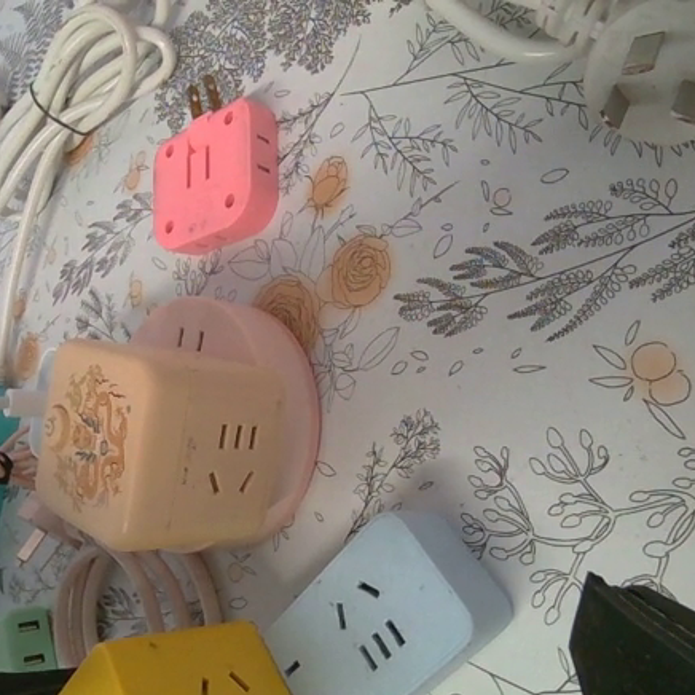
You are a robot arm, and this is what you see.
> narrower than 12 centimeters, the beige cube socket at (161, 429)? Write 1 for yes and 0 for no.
1
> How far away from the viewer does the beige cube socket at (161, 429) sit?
18.8 centimeters
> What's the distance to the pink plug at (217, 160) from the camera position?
28.5 centimeters
